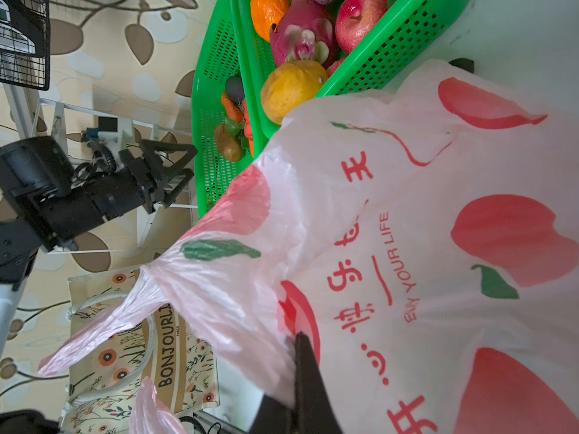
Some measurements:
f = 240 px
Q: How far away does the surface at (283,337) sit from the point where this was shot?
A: 88 millimeters from the camera.
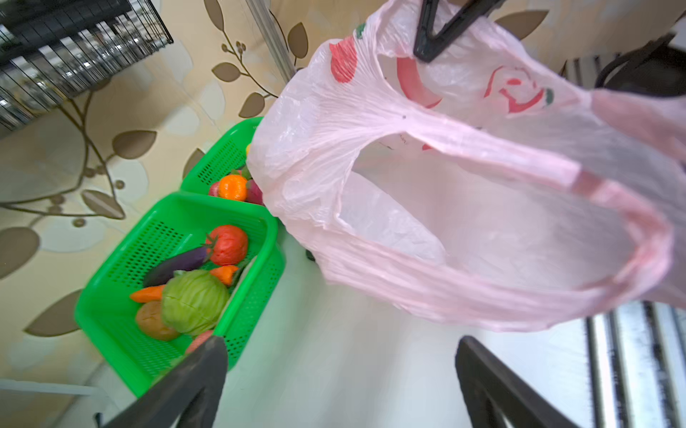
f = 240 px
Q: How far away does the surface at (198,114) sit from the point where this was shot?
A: 588 millimeters from the camera.
